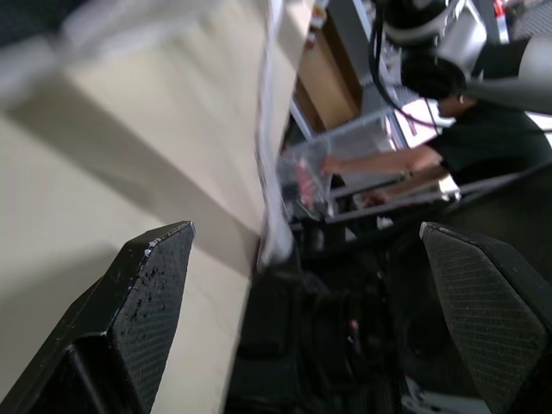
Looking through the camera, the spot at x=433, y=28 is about twenty-seven centimetres away.
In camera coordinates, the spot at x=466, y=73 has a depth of thirty centimetres.
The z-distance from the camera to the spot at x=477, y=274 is eight centimetres.
